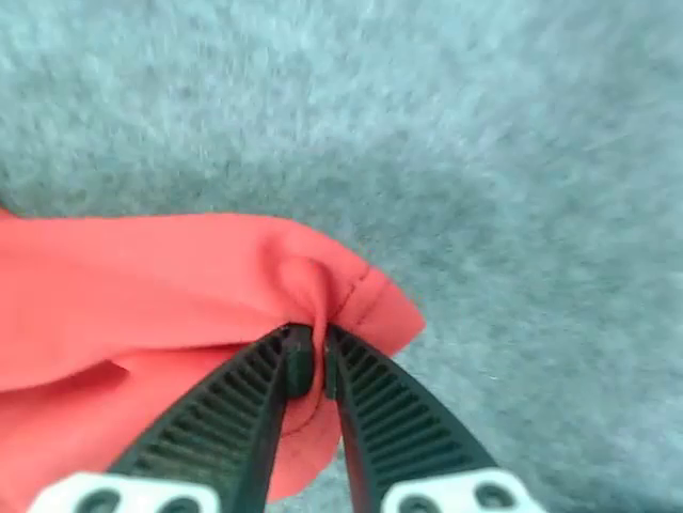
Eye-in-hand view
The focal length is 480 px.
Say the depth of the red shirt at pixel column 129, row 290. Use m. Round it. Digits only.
0.15
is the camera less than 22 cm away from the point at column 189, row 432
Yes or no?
yes
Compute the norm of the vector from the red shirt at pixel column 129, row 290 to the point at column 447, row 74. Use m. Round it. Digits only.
0.13
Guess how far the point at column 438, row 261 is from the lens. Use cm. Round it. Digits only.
19
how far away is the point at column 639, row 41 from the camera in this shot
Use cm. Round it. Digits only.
19
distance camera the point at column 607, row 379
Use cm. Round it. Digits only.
21
